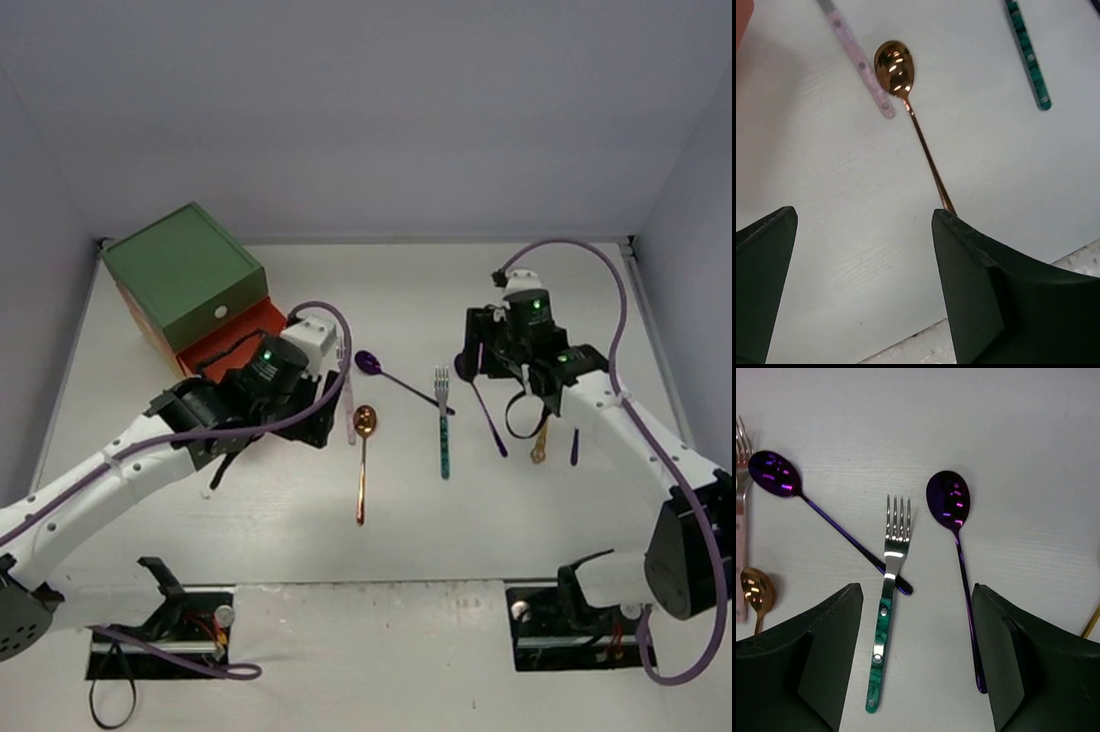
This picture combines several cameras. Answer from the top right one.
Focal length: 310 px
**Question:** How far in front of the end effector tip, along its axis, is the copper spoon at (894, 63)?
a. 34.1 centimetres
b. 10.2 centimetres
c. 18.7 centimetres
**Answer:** c

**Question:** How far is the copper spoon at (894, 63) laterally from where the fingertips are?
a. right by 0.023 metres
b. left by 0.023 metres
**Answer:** a

